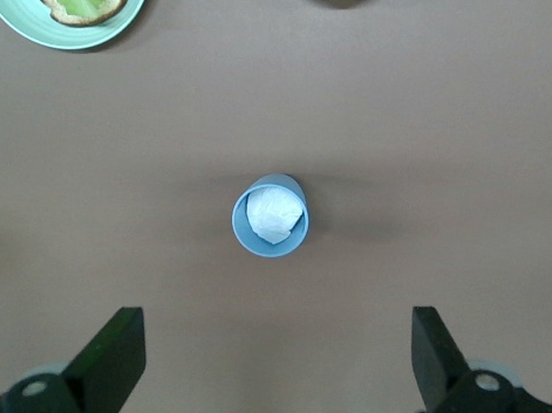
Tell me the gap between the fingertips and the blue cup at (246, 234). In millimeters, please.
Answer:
355
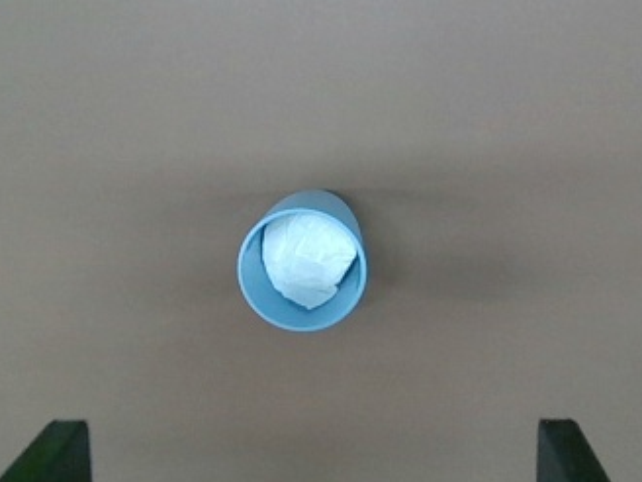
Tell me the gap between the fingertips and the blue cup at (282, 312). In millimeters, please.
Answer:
349
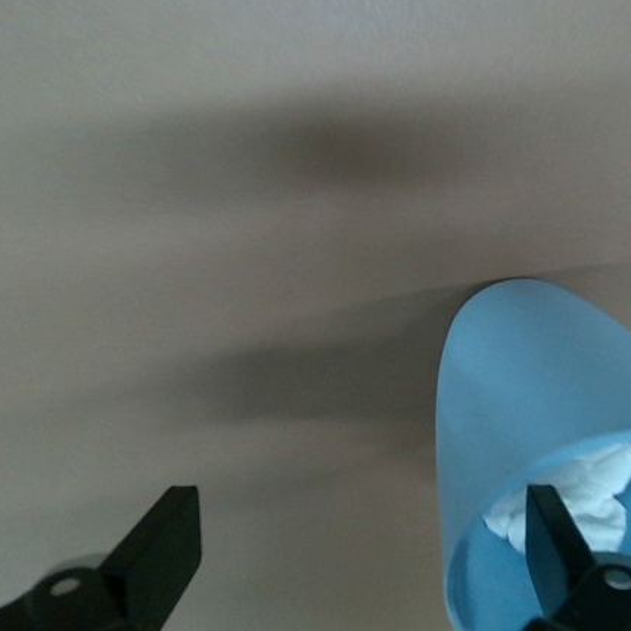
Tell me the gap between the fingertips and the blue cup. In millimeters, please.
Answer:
64
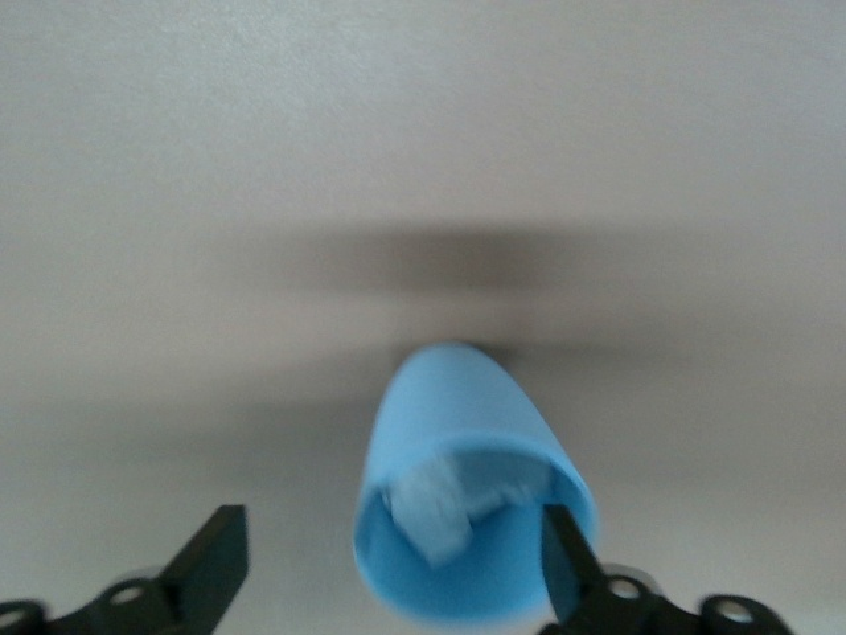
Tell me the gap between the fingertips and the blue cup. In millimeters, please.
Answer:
39
